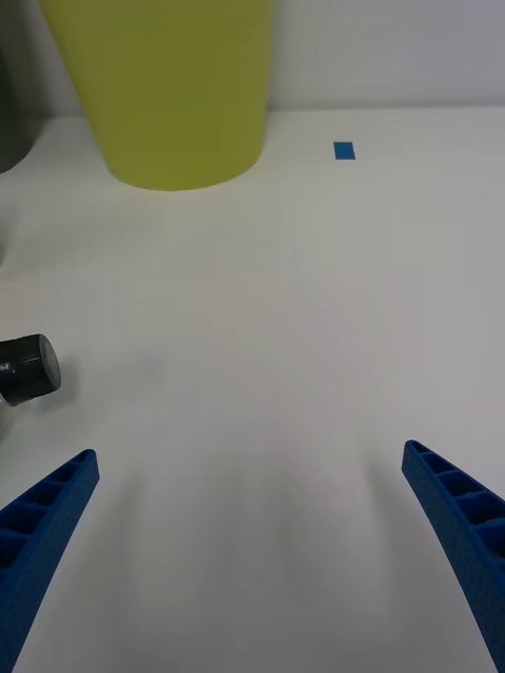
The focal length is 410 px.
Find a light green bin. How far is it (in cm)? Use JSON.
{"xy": [167, 95], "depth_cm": 30.4}
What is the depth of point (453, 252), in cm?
31.9
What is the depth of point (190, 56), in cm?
28.6
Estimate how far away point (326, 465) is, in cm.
20.3
